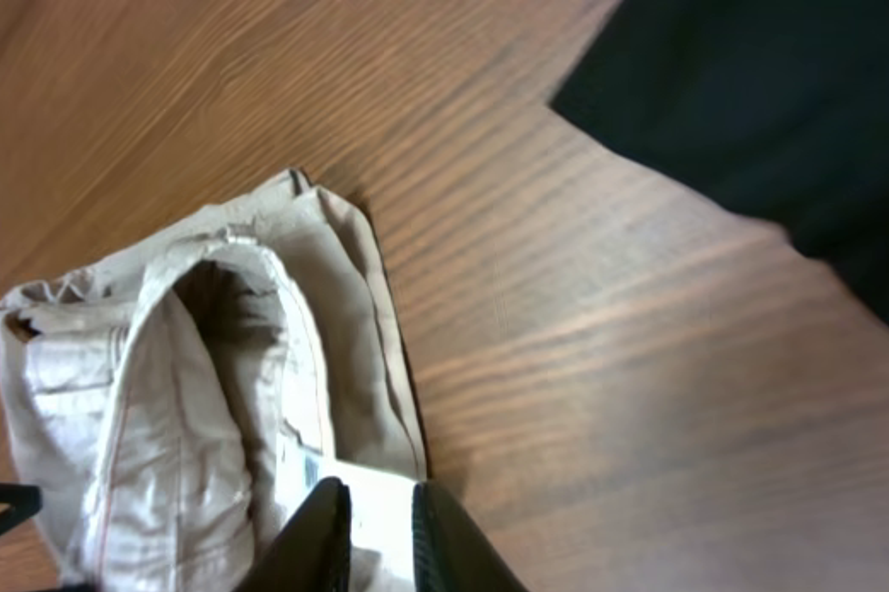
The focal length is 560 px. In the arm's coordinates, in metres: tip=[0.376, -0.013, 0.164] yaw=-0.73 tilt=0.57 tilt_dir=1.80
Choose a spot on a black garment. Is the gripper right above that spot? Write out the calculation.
Black garment: pixel (756, 94)
Where the gripper would land: (564, 344)
Gap right in the image ≈ 0.065 m
Gap up in the image ≈ 0.100 m
Image right, in the arm's axes = (cos(yaw), sin(yaw)) = (cos(-0.73), sin(-0.73)) = (0.745, -0.667)
Image up, in the arm's axes = (-sin(yaw), cos(yaw)) = (0.667, 0.745)
Move = gap right × image right + gap up × image up = 0.065 × (0.745, -0.667) + 0.100 × (0.667, 0.745) = (0.115, 0.031) m
New position = tip + move = (0.376, -0.013) + (0.115, 0.031) = (0.491, 0.018) m
Distance to move = √(0.115² + 0.031²) = 0.119 m
Lined up (within 0.02 m)? 0.119 ≥ 0.02, so no
